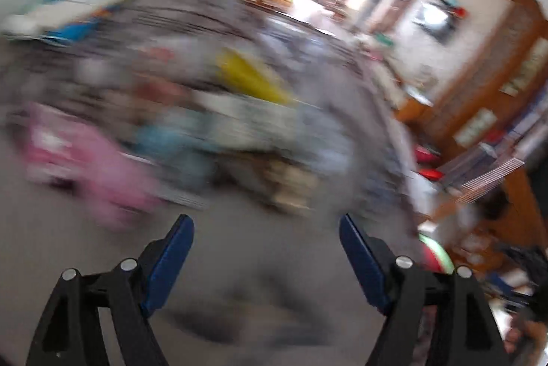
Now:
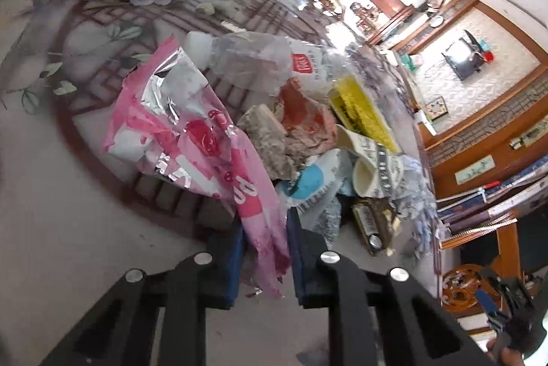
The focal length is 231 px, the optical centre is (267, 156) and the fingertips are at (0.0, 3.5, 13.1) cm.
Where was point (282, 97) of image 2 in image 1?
[136, 84]
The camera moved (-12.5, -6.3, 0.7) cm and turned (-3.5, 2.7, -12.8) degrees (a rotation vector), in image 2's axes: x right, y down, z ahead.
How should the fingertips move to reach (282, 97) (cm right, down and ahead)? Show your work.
Match in image 1: (136, 84)
Lens distortion: too large to triangulate
Depth by eye: about 16.8 cm
Right of the camera = (x - centre x) * depth / focal length = (282 - 267) * 16.8 / 231 = 1.1 cm
Down from the camera = (y - centre y) * depth / focal length = (97 - 156) * 16.8 / 231 = -4.3 cm
From the fingertips = (right, down, depth) - fingertips = (1.1, -4.3, 16.8) - (0.0, 3.5, 13.1) = (1.1, -7.8, 3.7) cm
Between the fingers? no
